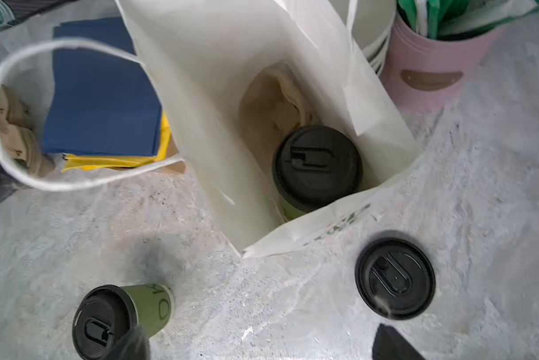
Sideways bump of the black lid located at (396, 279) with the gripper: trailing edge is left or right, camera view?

left

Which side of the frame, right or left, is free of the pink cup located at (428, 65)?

left

